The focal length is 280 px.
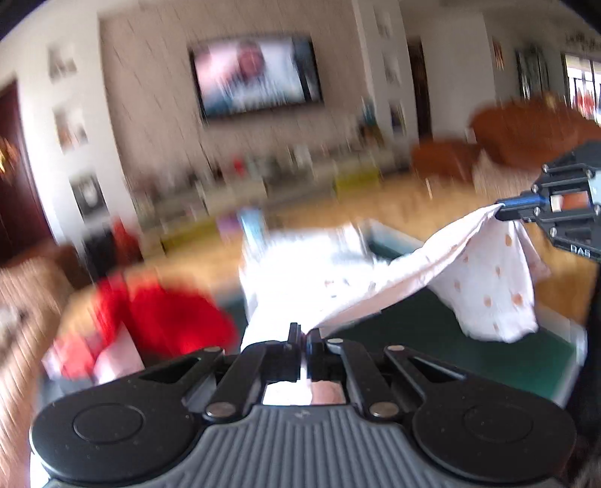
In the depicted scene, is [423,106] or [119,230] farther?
[423,106]

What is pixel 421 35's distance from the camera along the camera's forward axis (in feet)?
9.821

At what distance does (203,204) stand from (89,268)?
1014 millimetres

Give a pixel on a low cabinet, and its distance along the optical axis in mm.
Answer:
[261, 184], 2093 mm

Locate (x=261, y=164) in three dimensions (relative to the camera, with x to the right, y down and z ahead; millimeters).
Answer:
(-350, -786, 2192)

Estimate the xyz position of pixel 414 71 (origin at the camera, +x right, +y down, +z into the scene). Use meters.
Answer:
(1.663, -2.844, 3.261)

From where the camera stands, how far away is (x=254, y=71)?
1898 millimetres

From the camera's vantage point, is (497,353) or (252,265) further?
(252,265)

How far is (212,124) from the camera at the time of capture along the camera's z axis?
6.619 ft

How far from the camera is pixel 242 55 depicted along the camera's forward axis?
1.799 meters

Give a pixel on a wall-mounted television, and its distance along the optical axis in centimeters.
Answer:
[255, 75], 191.5 centimeters

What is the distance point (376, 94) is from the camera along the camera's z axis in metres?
2.574

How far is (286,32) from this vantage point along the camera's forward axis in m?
1.934

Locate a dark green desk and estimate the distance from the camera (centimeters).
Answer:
[488,356], 30.1 centimeters

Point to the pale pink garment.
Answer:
[443, 270]

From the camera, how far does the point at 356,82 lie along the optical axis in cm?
245.5

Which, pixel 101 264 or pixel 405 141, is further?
pixel 405 141

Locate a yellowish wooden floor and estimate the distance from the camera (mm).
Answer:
(394, 202), 877 mm

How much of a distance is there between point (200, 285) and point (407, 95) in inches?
129.19

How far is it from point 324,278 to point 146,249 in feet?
5.780

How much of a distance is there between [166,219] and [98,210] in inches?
24.79

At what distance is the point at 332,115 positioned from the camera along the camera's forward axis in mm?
2486

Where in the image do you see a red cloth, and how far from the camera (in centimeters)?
(169, 319), 40.5 centimeters
